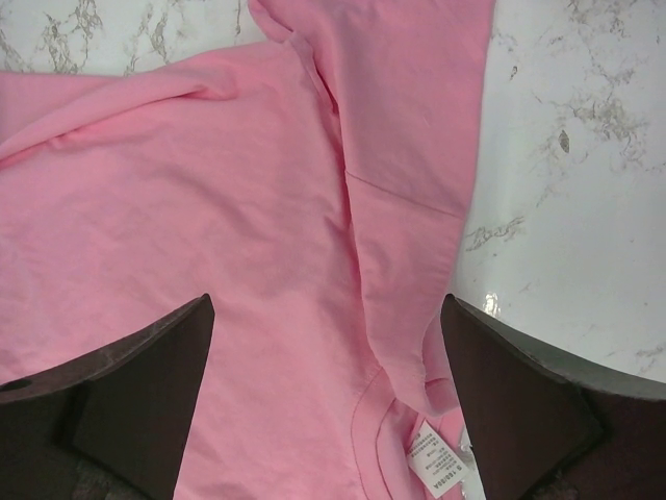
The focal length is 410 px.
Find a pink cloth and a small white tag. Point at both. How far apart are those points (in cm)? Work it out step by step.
Pink cloth: pixel (287, 176), depth ≈ 30.2 cm
Small white tag: pixel (433, 460), depth ≈ 27.5 cm
Difference across the image ≈ 22.2 cm
Depth difference = 30.2 − 27.5 = 2.7 cm
Total distance = √(difference across the image² + depth difference²) = √(22.2² + 2.7²) = 22.4 cm
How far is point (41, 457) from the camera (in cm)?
6.2
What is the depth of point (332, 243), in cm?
29.1
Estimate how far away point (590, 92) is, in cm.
24.9
